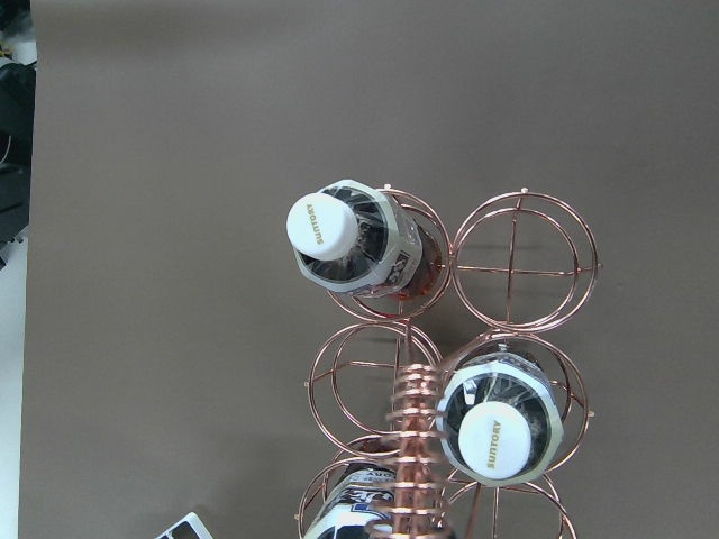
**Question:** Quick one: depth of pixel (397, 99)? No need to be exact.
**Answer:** 18 in

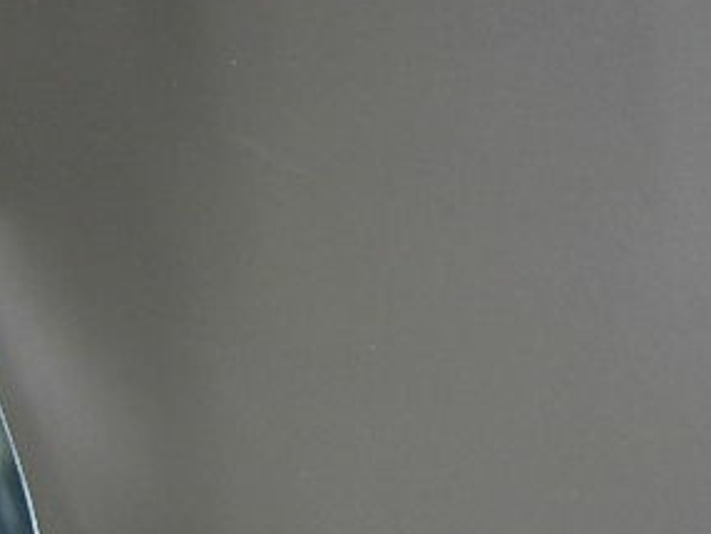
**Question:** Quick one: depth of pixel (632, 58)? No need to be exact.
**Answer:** 12 in

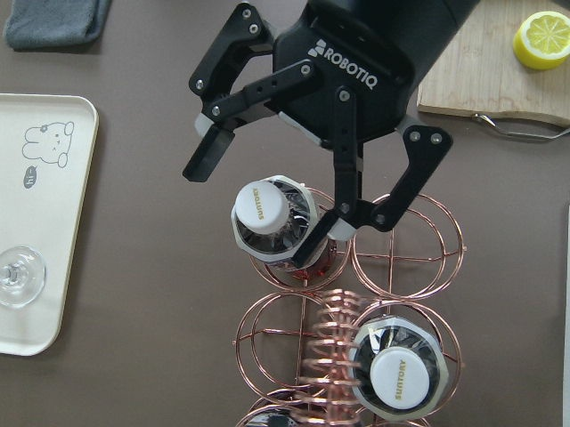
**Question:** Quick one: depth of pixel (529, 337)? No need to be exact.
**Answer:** 16 in

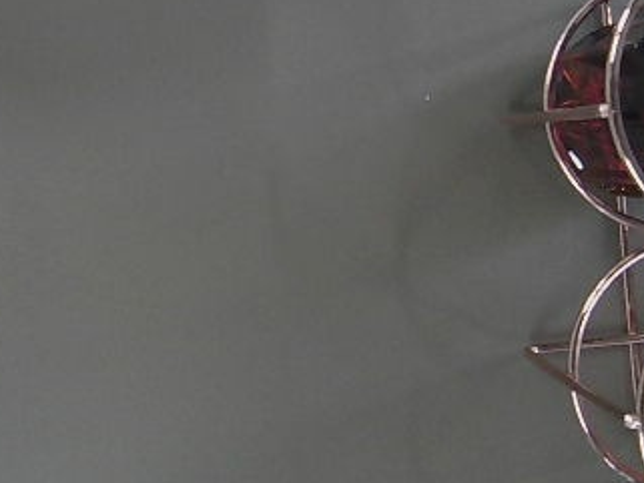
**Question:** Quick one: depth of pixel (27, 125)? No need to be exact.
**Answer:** 14 in

